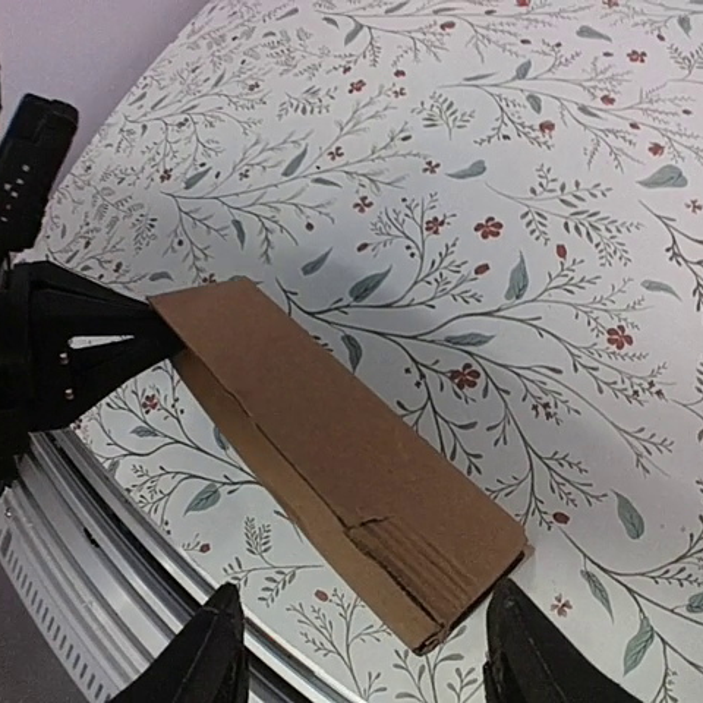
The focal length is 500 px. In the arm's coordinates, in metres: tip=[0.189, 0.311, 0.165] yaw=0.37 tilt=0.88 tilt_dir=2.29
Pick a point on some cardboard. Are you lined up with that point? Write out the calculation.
Cardboard: pixel (409, 533)
Spot straight below the gripper: (433, 581)
Error right in the image ≈ -0.009 m
Error up in the image ≈ 0.015 m
Image right, in the arm's axes = (cos(yaw), sin(yaw)) = (cos(0.37), sin(0.37)) = (0.932, 0.362)
Image up, in the arm's axes = (-sin(yaw), cos(yaw)) = (-0.362, 0.932)
Move = error right × image right + error up × image up = -0.009 × (0.932, 0.362) + 0.015 × (-0.362, 0.932) = (-0.014, 0.011) m
New position = tip + move = (0.189, 0.311) + (-0.014, 0.011) = (0.175, 0.322) m
Distance to move = √((-0.014)² + 0.011²) = 0.018 m
Lined up (within 0.02 m)? 0.018 < 0.02, so yes
